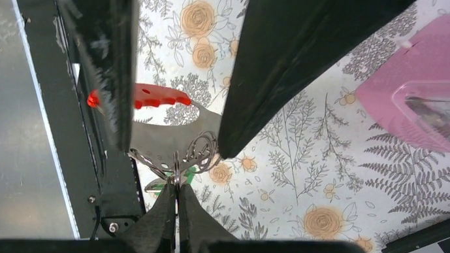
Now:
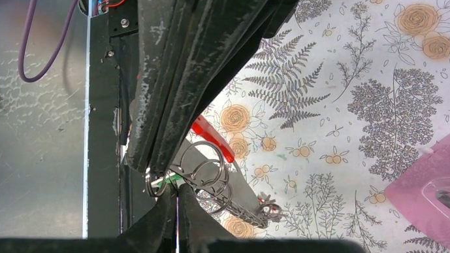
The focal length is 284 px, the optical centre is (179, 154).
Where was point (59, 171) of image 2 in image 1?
[10, 100]
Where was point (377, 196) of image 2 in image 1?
[347, 97]
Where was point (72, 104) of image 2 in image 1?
[0, 15]
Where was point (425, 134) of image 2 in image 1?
[407, 24]
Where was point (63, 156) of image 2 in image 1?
[8, 83]
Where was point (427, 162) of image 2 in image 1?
[403, 57]
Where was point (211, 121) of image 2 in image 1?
[171, 25]
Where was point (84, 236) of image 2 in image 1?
[57, 164]
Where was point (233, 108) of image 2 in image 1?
[195, 5]
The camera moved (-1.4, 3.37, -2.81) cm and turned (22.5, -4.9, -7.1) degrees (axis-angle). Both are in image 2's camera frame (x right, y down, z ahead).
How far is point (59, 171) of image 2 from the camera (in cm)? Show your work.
Match in image 1: (10, 100)
Lens distortion: small
Without the rotation = (10, 100) rotated by (-22.5, 4.9, 7.1) degrees = (44, 194)
Shift in y = 194 - 171 = 23 px
Pixels from centre = 194 - 154 = 40 px
Depth = (focal length * move down - pixels from centre * move ahead) / shift = (284 * 3.37 - 40 * (-2.81)) / 23 = (957.08 - (-112.4)) / 23 = 1069.48 / 23 = 46.5 cm
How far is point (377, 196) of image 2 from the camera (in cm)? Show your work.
Match in image 1: (347, 97)
Lens distortion: small
Without the rotation = (347, 97) rotated by (-22.5, 4.9, 7.1) degrees = (383, 234)
Shift in y = 234 - 196 = 38 px
Pixels from centre = 234 - 154 = 80 px
Depth = (focal length * move down - pixels from centre * move ahead) / shift = (284 * 3.37 - 80 * (-2.81)) / 38 = (957.08 - (-224.8)) / 38 = 1181.88 / 38 = 31.1 cm
